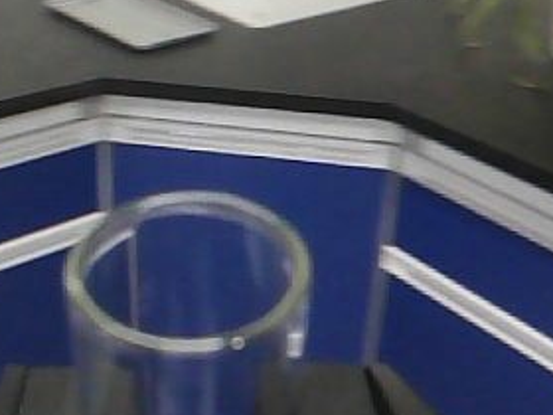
Query: Checking: how far is the surface at (469, 172) from my camera right now?
Result: 1.161m or so.
Query: Checking: how far is the surface at (350, 117) from my camera right now?
Result: 1.209m or so.
Query: Checking: how far is the surface at (502, 107) from my camera right now?
Result: 1.193m or so.
Query: Checking: how far is the surface at (28, 338) from my camera right now?
Result: 1.305m or so.
